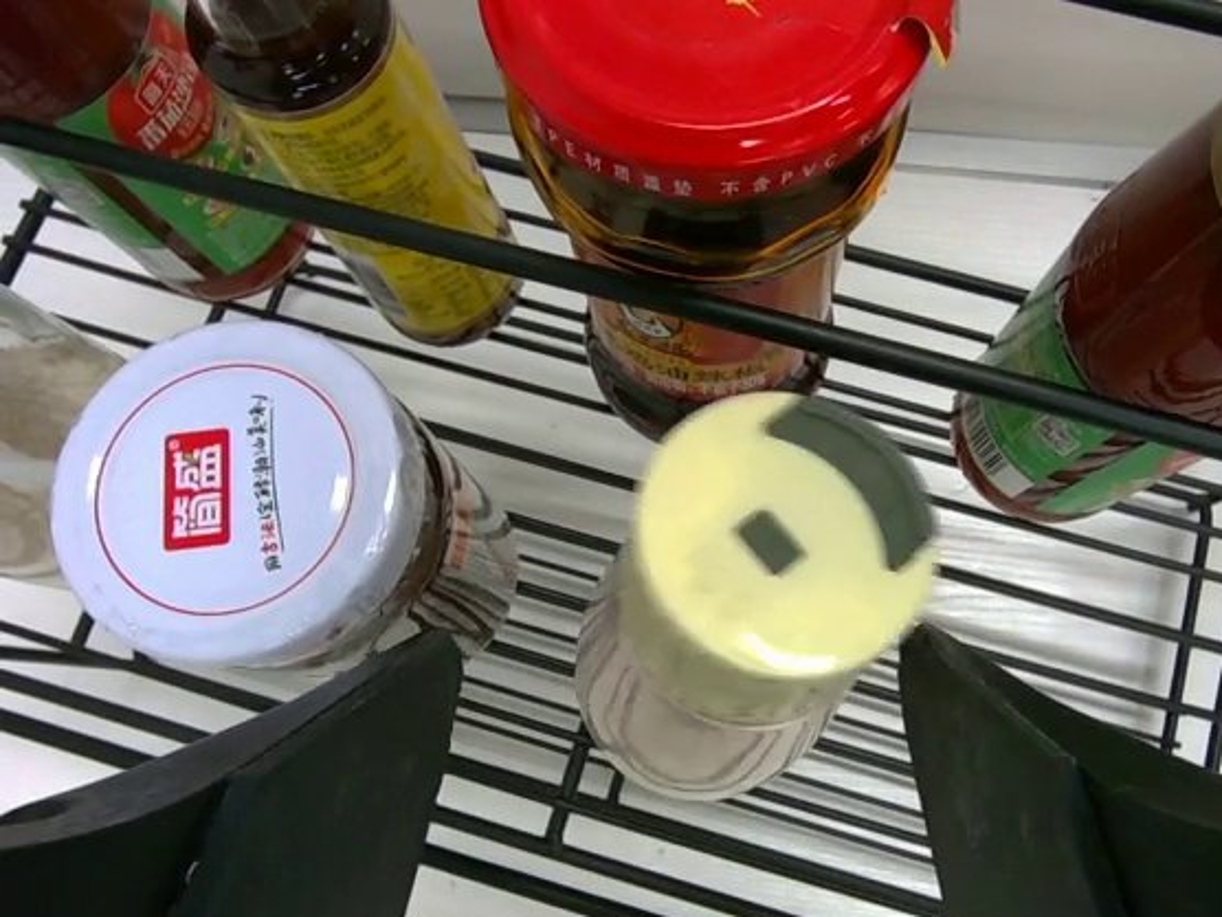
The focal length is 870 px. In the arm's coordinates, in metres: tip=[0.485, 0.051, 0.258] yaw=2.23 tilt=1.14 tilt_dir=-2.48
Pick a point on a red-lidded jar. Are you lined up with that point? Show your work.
Red-lidded jar: pixel (711, 141)
Going straight down, the gripper lands at: (677, 646)
Error right in the picture ≈ 0.007 m
Error up in the picture ≈ 0.060 m
Picture right, in the arm's axes = (cos(yaw), sin(yaw)) = (cos(2.23), sin(2.23)) = (-0.612, 0.790)
Picture up, in the arm's axes = (-sin(yaw), cos(yaw)) = (-0.790, -0.612)
Move = error right × picture right + error up × picture up = 0.007 × (-0.612, 0.790) + 0.060 × (-0.790, -0.612) = (-0.052, -0.031) m
Target = tip + move = (0.485, 0.051) + (-0.052, -0.031) = (0.433, 0.020) m
Distance to move = √((-0.052)² + (-0.031)²) = 0.061 m
Lined up (within 0.02 m)? 0.061 ≥ 0.02, so no
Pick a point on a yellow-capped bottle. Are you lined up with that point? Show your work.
Yellow-capped bottle: pixel (831, 533)
Going straight down, the gripper lands at: (677, 646)
Error right in the picture ≈ 0.023 m
Error up in the picture ≈ 0.012 m
Picture right, in the arm's axes = (cos(yaw), sin(yaw)) = (cos(2.23), sin(2.23)) = (-0.612, 0.790)
Picture up, in the arm's axes = (-sin(yaw), cos(yaw)) = (-0.790, -0.612)
Move = error right × picture right + error up × picture up = 0.023 × (-0.612, 0.790) + 0.012 × (-0.790, -0.612) = (-0.024, 0.011) m
Target = tip + move = (0.485, 0.051) + (-0.024, 0.011) = (0.461, 0.062) m
Distance to move = √((-0.024)² + 0.011²) = 0.026 m
Lined up (within 0.02 m)? 0.026 ≥ 0.02, so no
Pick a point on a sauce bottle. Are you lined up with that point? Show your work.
Sauce bottle: pixel (330, 82)
Going straight down, the gripper lands at: (677, 646)
Error right in the picture ≈ -0.060 m
Error up in the picture ≈ 0.099 m
Picture right, in the arm's axes = (cos(yaw), sin(yaw)) = (cos(2.23), sin(2.23)) = (-0.612, 0.790)
Picture up, in the arm's axes = (-sin(yaw), cos(yaw)) = (-0.790, -0.612)
Move = error right × picture right + error up × picture up = -0.060 × (-0.612, 0.790) + 0.099 × (-0.790, -0.612) = (-0.041, -0.108) m
Target = tip + move = (0.485, 0.051) + (-0.041, -0.108) = (0.444, -0.057) m
Distance to move = √((-0.041)² + (-0.108)²) = 0.116 m
Lined up (within 0.02 m)? 0.116 ≥ 0.02, so no
